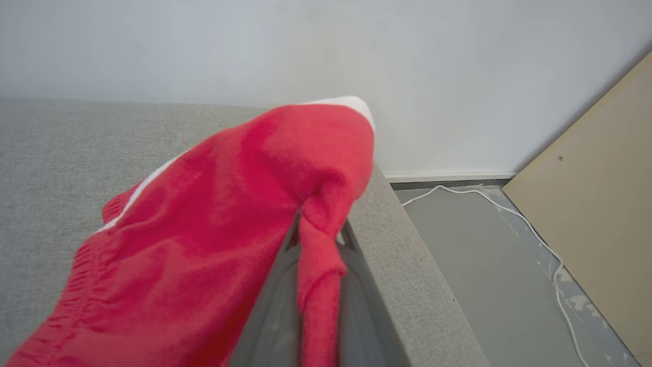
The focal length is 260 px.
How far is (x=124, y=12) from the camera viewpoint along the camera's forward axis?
0.30 m

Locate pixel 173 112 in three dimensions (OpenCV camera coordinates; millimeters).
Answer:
(-130, -61, 229)

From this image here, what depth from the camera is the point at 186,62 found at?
1.189ft

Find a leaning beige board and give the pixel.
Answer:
[600, 206]

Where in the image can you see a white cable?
[521, 216]

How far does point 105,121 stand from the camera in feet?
0.65

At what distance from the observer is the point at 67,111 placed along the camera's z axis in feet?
0.64

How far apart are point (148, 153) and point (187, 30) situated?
0.760 ft

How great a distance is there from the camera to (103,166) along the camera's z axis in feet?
0.58

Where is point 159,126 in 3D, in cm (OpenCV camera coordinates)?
(-13.2, -4.5, 21.0)

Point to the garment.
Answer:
(211, 248)

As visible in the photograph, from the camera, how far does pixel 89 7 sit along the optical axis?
291mm

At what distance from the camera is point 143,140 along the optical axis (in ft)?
0.63

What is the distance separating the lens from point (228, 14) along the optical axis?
0.34 meters

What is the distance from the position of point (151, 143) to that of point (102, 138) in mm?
33
